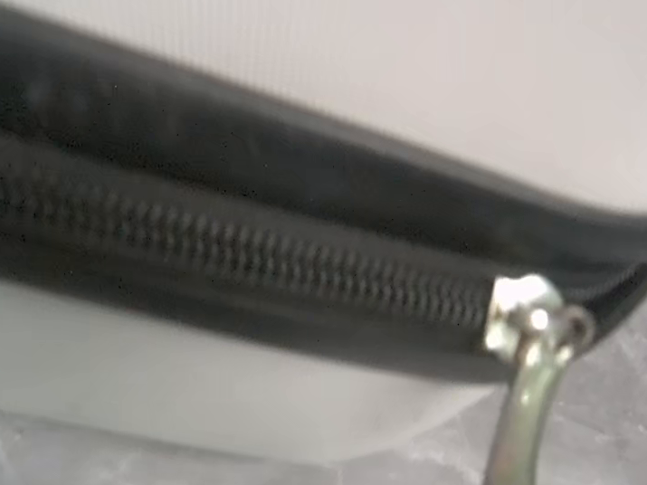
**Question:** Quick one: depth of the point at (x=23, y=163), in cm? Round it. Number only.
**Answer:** 7

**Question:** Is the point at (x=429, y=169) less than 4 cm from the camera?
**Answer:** no

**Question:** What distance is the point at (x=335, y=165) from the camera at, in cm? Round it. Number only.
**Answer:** 8

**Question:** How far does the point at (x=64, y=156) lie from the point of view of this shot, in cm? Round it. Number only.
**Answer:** 8

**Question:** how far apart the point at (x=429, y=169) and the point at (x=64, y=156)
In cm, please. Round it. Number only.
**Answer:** 5

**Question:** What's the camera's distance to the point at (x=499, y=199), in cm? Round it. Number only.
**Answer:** 8

